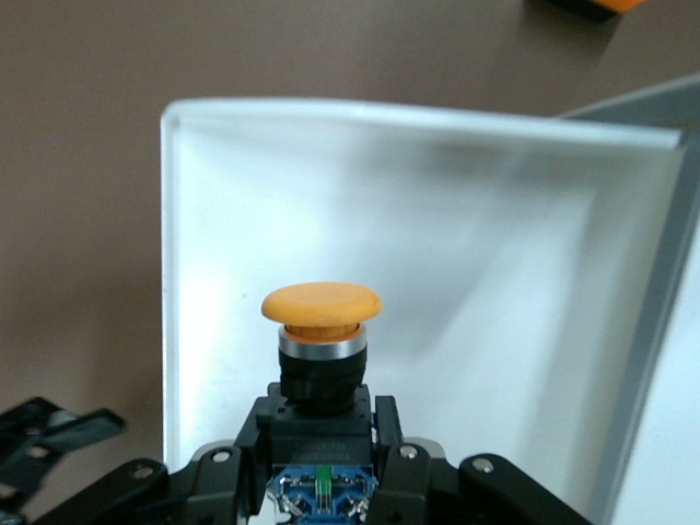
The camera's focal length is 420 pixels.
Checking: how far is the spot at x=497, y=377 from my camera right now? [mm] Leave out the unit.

216

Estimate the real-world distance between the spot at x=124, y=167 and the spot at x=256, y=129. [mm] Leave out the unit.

281

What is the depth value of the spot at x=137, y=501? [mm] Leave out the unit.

100

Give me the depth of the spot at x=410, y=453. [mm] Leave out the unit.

116

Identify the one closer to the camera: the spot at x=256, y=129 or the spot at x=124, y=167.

spot at x=256, y=129

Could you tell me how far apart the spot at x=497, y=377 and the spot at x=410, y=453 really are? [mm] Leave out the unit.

116

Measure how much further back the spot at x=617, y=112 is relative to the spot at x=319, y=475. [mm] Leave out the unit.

189

